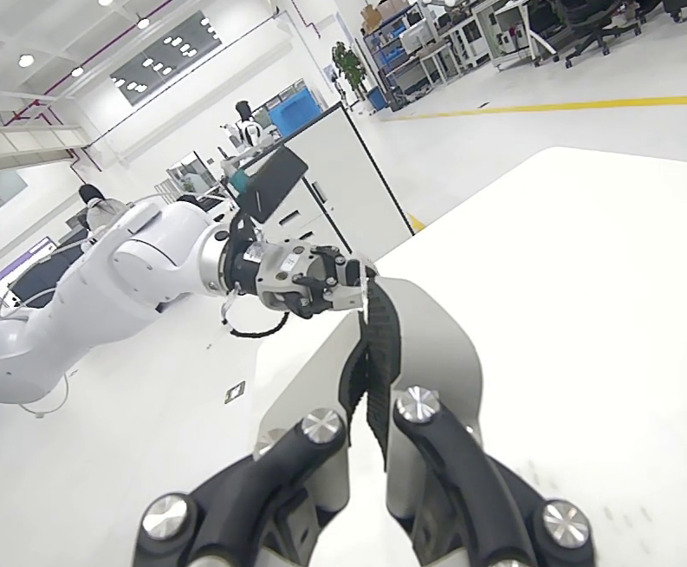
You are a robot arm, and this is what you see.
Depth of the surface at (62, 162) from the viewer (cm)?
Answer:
599.1
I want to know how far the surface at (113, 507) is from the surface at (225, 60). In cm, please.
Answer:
599.6
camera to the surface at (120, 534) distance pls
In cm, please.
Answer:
190.6
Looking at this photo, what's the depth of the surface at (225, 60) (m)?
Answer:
6.107
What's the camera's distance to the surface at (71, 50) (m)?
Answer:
5.819
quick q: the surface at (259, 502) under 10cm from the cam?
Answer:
yes
